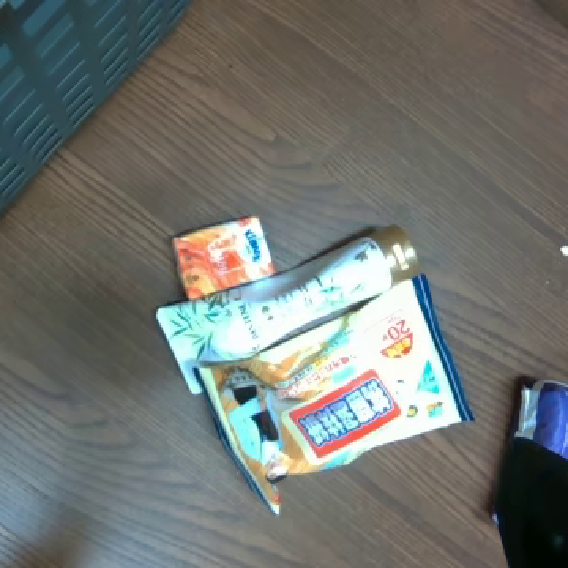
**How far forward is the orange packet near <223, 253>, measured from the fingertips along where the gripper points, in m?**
0.315

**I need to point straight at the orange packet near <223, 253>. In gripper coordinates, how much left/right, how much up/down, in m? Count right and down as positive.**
[0.002, 0.087]

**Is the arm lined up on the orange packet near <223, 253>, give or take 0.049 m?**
No

